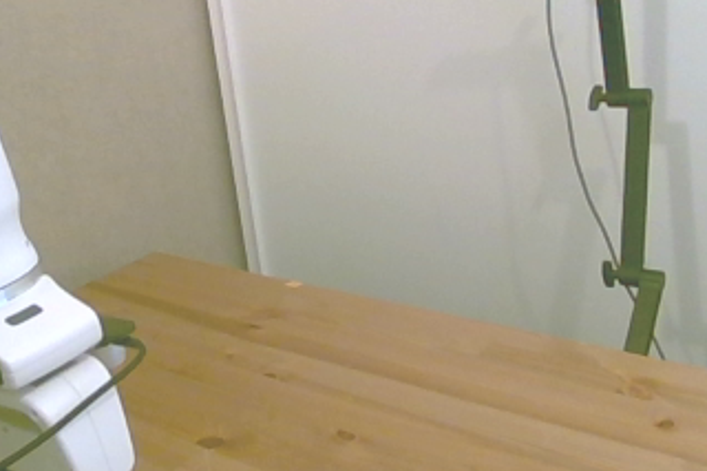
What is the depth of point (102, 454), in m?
0.490
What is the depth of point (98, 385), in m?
0.496
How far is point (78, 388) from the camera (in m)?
0.488
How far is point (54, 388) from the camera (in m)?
0.482
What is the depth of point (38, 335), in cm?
48.7
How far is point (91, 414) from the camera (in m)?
0.489
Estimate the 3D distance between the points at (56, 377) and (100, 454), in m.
0.051
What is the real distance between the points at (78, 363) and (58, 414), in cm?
3.3
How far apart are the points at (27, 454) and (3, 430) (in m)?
0.026
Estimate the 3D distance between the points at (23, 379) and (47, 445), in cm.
5.4
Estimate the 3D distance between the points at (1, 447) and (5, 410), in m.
0.034
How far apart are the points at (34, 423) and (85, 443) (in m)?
0.044
